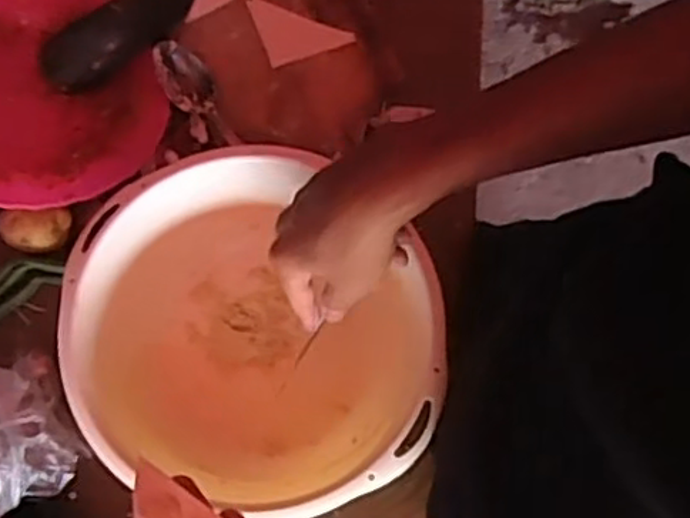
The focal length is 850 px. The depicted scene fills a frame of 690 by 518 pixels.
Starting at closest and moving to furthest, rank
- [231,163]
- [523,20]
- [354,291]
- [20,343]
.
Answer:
[354,291]
[231,163]
[20,343]
[523,20]

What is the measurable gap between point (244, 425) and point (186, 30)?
32.9 centimetres

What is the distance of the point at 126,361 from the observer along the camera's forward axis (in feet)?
2.099

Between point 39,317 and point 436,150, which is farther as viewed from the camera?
point 39,317

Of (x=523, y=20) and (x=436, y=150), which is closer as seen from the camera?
(x=436, y=150)

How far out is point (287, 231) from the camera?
50.5cm

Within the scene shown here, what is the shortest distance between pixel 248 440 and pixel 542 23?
1213 millimetres

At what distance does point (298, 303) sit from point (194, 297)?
143mm

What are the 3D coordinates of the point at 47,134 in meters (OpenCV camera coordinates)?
(-0.236, -0.099, 0.673)

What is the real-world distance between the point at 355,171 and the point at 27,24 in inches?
15.19

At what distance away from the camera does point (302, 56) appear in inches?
27.79

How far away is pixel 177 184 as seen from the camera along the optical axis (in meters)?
0.586

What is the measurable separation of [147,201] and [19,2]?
0.243 metres

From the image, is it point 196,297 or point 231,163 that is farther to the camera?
point 196,297

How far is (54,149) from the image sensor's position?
67.3cm

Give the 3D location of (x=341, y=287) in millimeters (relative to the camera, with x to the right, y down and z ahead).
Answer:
(-2, 17, 496)

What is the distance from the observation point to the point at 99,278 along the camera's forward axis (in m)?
0.578

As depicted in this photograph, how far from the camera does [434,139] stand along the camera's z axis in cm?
44.4

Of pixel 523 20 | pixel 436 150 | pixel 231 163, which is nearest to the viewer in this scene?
pixel 436 150

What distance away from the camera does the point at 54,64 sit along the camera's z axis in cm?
65.7

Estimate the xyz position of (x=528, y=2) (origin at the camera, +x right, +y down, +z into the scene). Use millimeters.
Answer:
(347, -486, 1629)

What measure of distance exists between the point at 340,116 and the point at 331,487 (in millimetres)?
305

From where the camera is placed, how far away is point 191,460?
62.7 cm
